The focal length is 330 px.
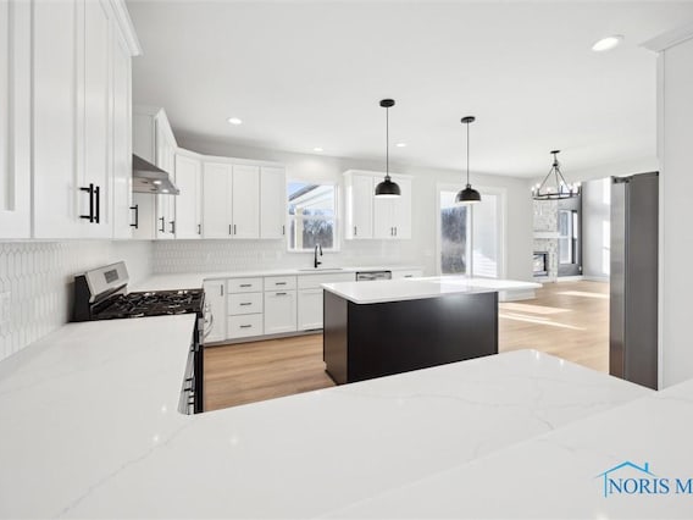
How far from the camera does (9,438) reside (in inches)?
27.6

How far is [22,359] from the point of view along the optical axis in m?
1.19

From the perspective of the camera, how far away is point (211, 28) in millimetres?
2144

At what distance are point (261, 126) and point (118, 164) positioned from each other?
8.61ft

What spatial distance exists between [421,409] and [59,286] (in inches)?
73.4

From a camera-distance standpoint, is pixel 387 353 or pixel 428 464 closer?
pixel 428 464

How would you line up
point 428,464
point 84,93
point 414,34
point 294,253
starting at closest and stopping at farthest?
point 428,464 → point 84,93 → point 414,34 → point 294,253

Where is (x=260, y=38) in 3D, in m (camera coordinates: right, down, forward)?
(-0.59, -1.52, 2.25)

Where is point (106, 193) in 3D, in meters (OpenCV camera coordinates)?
(-0.97, -0.27, 1.31)

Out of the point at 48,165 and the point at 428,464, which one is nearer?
the point at 428,464

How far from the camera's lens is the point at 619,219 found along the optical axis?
7.95 feet

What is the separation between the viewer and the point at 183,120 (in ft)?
12.0

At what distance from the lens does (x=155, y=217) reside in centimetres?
290

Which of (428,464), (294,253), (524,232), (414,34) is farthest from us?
(524,232)

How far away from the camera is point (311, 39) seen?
2265 millimetres

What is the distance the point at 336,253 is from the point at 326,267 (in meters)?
0.38

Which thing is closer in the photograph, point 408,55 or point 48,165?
point 48,165

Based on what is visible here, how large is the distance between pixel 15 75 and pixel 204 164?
142 inches

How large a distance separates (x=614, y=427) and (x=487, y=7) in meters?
2.31

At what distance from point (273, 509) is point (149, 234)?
2.97 metres

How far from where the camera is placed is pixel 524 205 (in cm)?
705

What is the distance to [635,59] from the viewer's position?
259 centimetres

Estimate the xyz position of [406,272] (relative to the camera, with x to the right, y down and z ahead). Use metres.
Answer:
(0.96, 0.20, 5.23)
